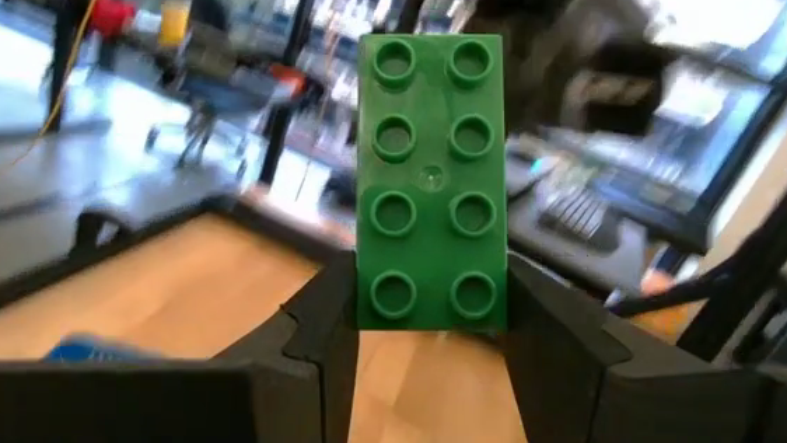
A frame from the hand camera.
Please estimate the real-world length of the green block, taking its longest visible dimension. Use cm. 6.5
Judging by the image, how wide do you think the green block is, in cm? 3.2
At what distance from the camera does the green block appear, in cm? 10.0
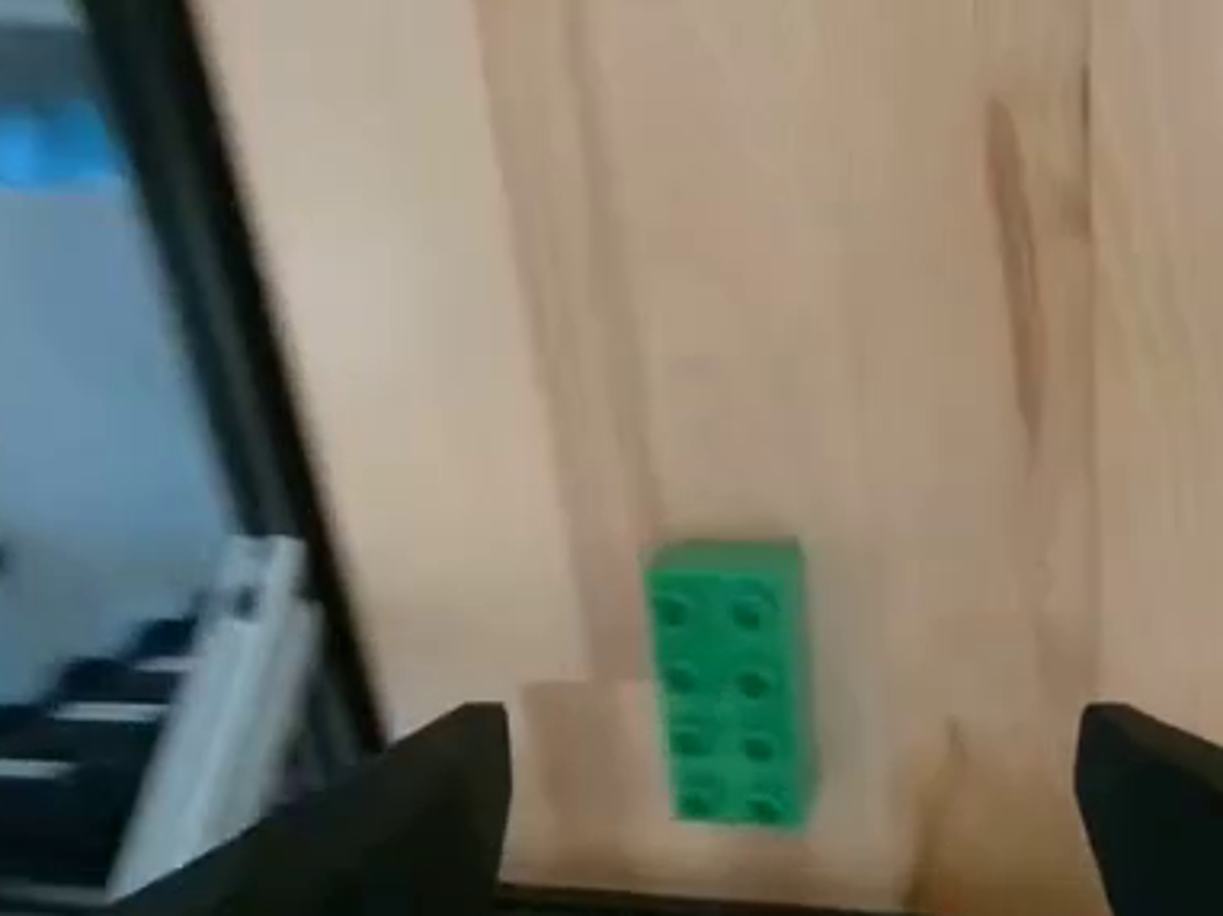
At what distance from the camera does the green block appear, in cm? 21.5
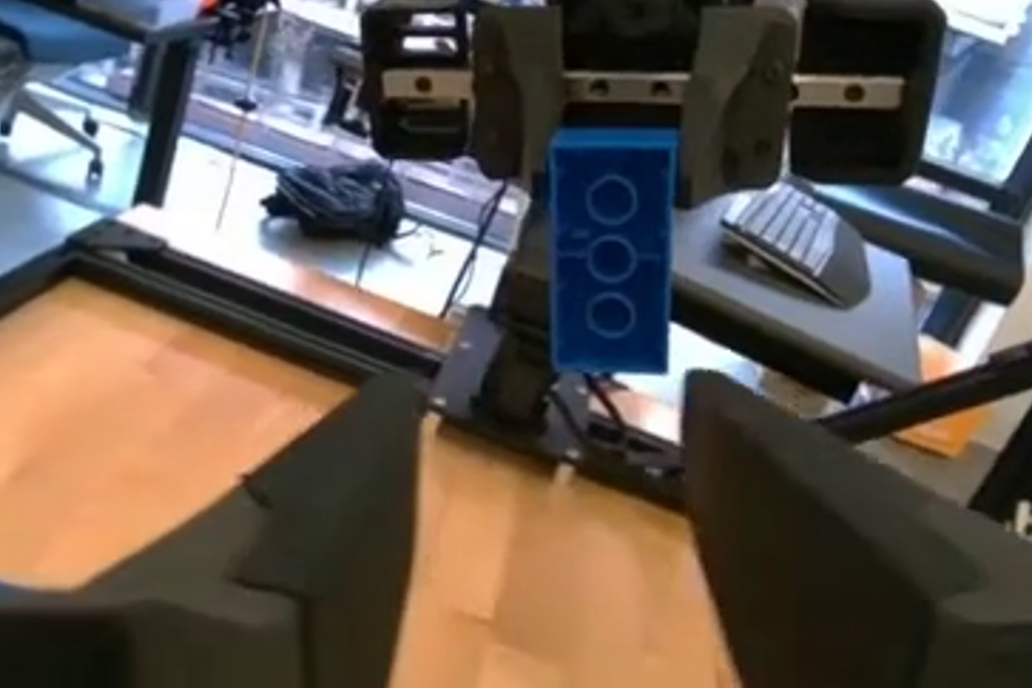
At what distance from the camera does the blue block near <612, 166> appear, in cm? 23.8
